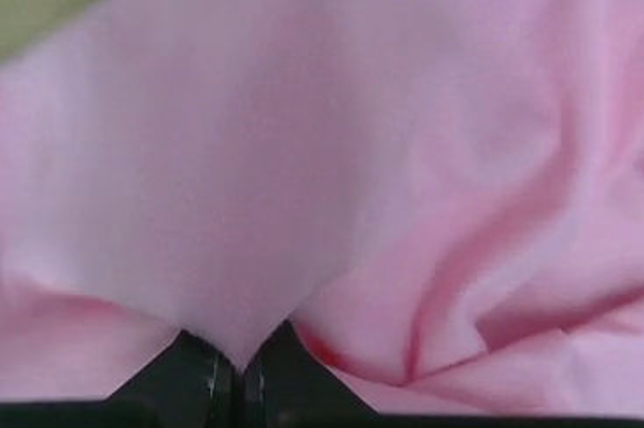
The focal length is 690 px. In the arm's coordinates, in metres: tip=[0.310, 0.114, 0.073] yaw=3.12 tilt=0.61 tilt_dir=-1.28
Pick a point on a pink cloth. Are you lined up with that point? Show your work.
Pink cloth: pixel (465, 111)
Going straight down, the gripper lands at: (265, 266)
Gap right in the picture ≈ 0.045 m
Gap up in the picture ≈ 0.039 m
Picture right, in the arm's axes = (cos(yaw), sin(yaw)) = (cos(3.12), sin(3.12)) = (-1.000, 0.022)
Picture up, in the arm's axes = (-sin(yaw), cos(yaw)) = (-0.022, -1.000)
Move = gap right × picture right + gap up × picture up = 0.045 × (-1.000, 0.022) + 0.039 × (-0.022, -1.000) = (-0.046, -0.038) m
Target = tip + move = (0.310, 0.114) + (-0.046, -0.038) = (0.264, 0.076) m
Length of the move = √((-0.046)² + (-0.038)²) = 0.060 m
Lined up (within 0.02 m)? 0.060 ≥ 0.02, so no
